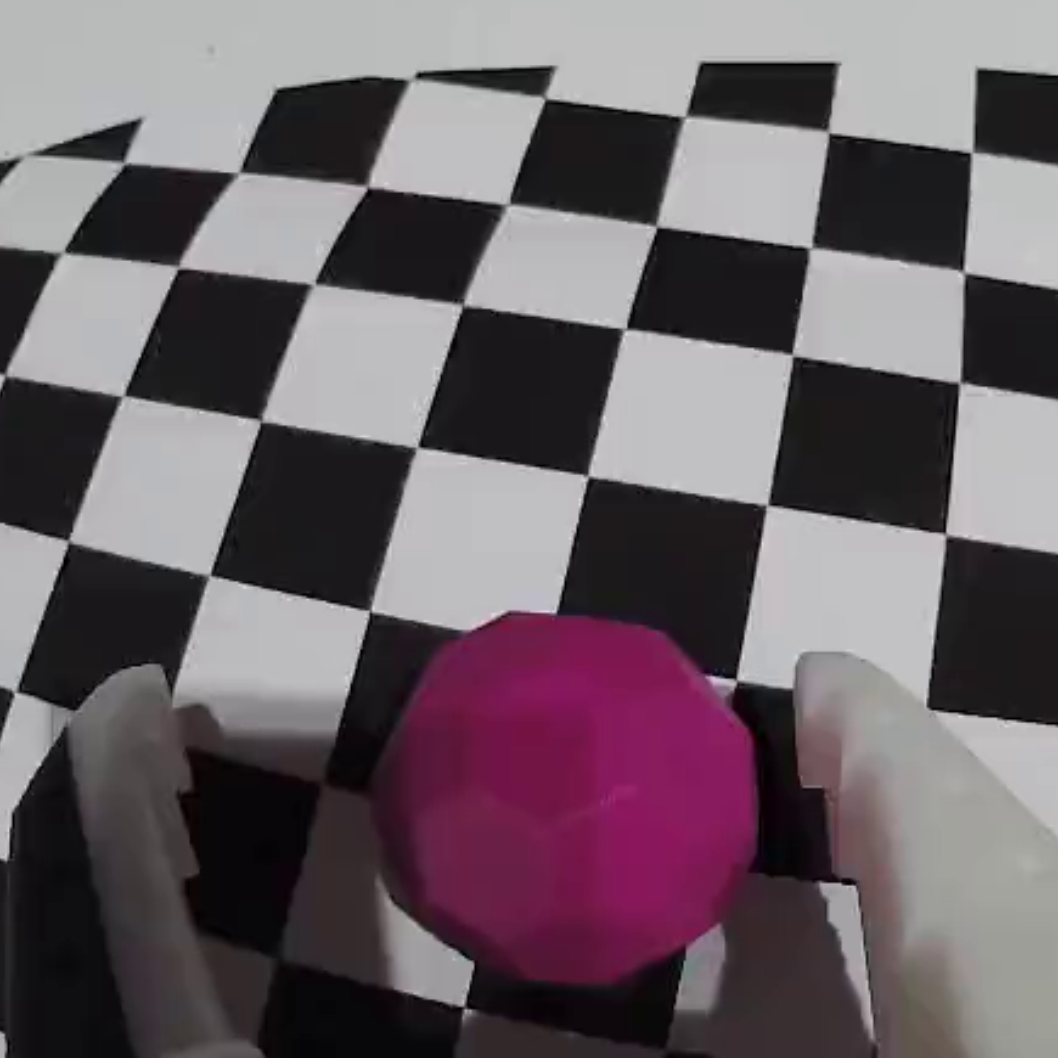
Report the depth value at the pink ball. [inches] No need to be exact. Digits only. 4
Before I pick it up, is the pink ball wider than 3 inches? Return a boolean. false
